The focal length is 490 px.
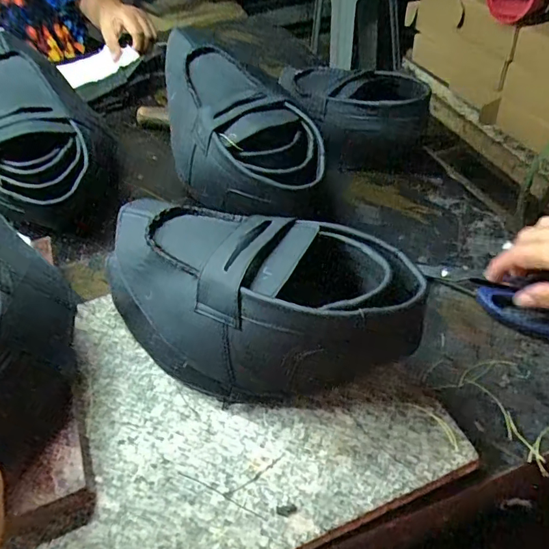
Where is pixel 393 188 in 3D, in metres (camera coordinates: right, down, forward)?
(0.137, -0.098, 0.560)

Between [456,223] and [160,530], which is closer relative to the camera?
[160,530]

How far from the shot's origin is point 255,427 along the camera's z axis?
1.147ft

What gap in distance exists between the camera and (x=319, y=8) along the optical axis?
7.113 feet

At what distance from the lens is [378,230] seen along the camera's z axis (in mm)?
514

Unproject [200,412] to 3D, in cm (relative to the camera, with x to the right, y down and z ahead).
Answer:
(-5.5, 10.3, 36.2)

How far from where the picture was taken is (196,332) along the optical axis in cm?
35.1

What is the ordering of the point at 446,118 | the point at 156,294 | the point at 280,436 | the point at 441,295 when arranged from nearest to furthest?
the point at 280,436, the point at 156,294, the point at 441,295, the point at 446,118

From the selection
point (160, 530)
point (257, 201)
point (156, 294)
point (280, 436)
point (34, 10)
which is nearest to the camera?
point (160, 530)

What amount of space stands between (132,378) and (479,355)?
0.281 metres

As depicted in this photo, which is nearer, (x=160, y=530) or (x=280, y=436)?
(x=160, y=530)

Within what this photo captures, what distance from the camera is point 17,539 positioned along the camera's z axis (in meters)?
0.311

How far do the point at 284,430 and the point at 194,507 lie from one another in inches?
3.04

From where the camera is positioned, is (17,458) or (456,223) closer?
(17,458)

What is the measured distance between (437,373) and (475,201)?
0.237 meters

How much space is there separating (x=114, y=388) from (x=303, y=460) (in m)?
0.161

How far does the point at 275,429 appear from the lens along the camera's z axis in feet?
1.138

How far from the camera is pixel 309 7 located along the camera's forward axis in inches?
101.80

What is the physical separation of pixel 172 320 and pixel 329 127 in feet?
1.098

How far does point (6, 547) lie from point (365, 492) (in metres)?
0.229

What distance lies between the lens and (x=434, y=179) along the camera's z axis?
1.841 feet

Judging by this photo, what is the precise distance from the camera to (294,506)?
308 millimetres

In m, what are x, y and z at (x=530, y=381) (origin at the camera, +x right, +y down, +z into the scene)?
(0.196, 0.082, 0.373)
